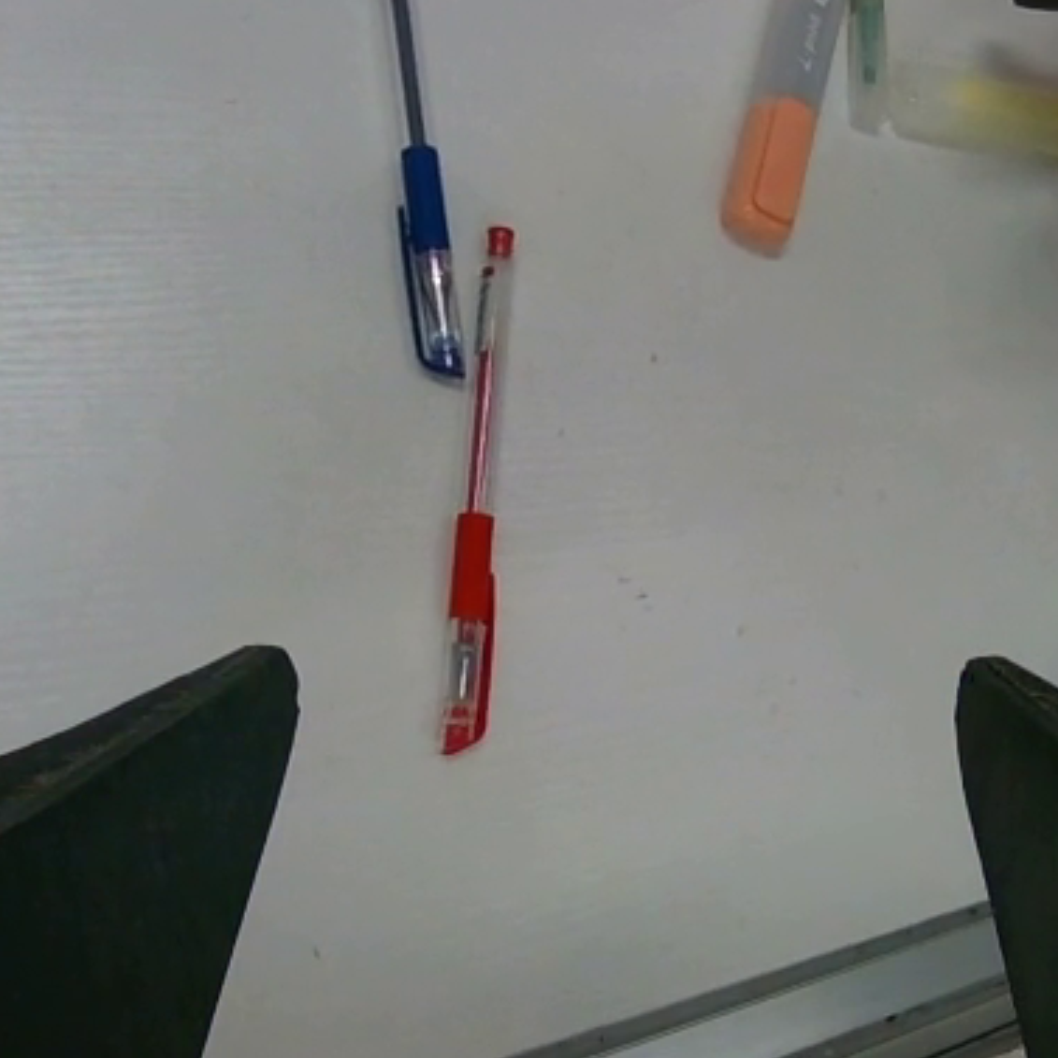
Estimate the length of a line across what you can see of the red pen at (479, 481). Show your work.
Actual size ≈ 14.8 cm
Endpoints: (464, 751), (495, 228)
Size in the image = √((495 − 464)² + (751 − 228)²) = 524 px
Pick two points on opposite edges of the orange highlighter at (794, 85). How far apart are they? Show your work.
Actual size ≈ 2.3 cm
Endpoints: (755, 76), (823, 93)
Size in the image = √((823 − 755)² + (93 − 76)²) = 70 px
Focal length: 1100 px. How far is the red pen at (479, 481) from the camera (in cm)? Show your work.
Depth = focal length × actual size ÷ size in the image = 1100 × 14.8 ÷ 524 = 31.1 cm
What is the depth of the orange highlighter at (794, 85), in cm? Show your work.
Depth = focal length × actual size ÷ size in the image = 1100 × 2.3 ÷ 70 = 36.1 cm
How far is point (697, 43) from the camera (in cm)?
35.4
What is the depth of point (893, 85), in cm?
38.8
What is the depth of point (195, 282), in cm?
28.1
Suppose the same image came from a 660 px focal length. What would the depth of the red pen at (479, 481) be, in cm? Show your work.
Depth = focal length × actual size ÷ size in the image = 660 × 14.8 ÷ 524 = 18.6 cm
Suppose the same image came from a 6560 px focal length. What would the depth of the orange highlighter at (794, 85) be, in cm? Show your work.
Depth = focal length × actual size ÷ size in the image = 6560 × 2.3 ÷ 70 = 215.5 cm
